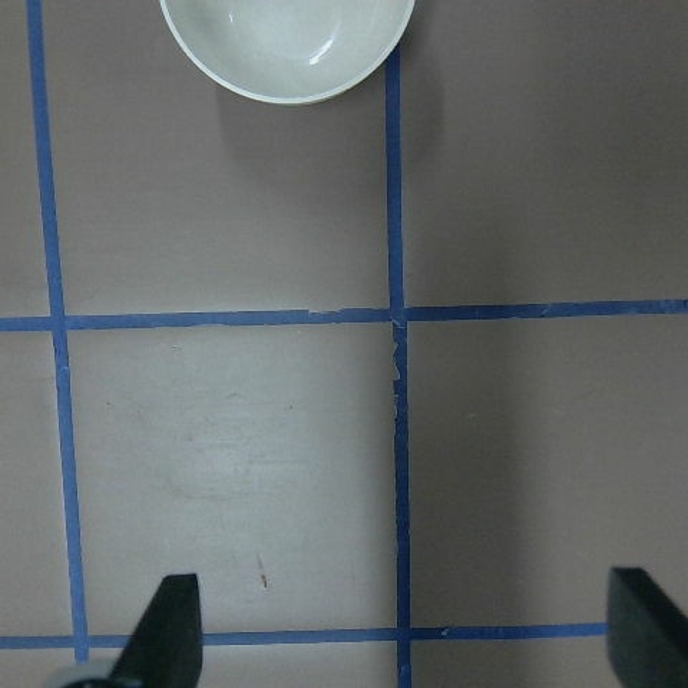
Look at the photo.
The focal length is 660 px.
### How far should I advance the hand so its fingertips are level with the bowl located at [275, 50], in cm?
About 31.6 centimeters.

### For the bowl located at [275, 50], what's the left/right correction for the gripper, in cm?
Best guess: 6.4 centimeters left.

